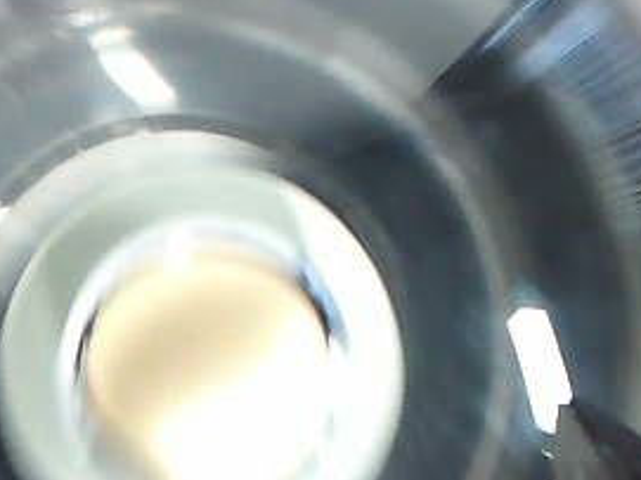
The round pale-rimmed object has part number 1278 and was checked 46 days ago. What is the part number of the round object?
The round object's part number is 1278.

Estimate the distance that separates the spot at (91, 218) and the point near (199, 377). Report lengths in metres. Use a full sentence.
A string stretched from the spot at (91, 218) to the point near (199, 377) would measure 0.037m.

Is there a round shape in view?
Yes, a large round shape with a pale rim is in view.

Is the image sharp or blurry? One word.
Blurry

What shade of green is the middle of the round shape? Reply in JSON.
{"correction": "The middle is not green", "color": "pale tan to white"}

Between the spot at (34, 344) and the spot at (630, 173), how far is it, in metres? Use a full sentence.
The Euclidean distance from the spot at (630, 173) to the spot at (34, 344) measures 0.139m.

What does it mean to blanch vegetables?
Boil briefly, then chill in ice water

